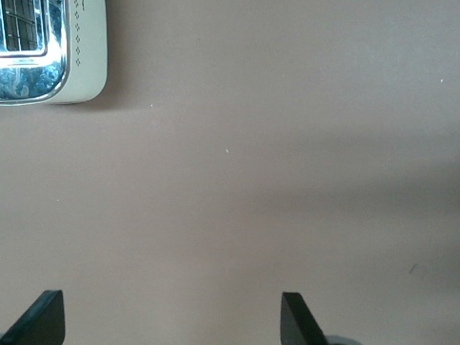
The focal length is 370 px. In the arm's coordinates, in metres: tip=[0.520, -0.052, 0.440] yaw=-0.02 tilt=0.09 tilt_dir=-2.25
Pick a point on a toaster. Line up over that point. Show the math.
Toaster: pixel (17, 8)
Going straight down, the gripper lands at: (203, 170)
Offset right in the image ≈ -0.213 m
Offset up in the image ≈ 0.221 m
Image right, in the arm's axes = (cos(yaw), sin(yaw)) = (cos(-0.02), sin(-0.02)) = (1.000, -0.020)
Image up, in the arm's axes = (-sin(yaw), cos(yaw)) = (0.020, 1.000)
Move = offset right × image right + offset up × image up = -0.213 × (1.000, -0.020) + 0.221 × (0.020, 1.000) = (-0.209, 0.225) m
Target = tip + move = (0.520, -0.052) + (-0.209, 0.225) = (0.311, 0.173) m
Length of the move = √((-0.209)² + 0.225²) = 0.307 m
Lined up already (within 0.02 m)? 0.307 ≥ 0.02, so no
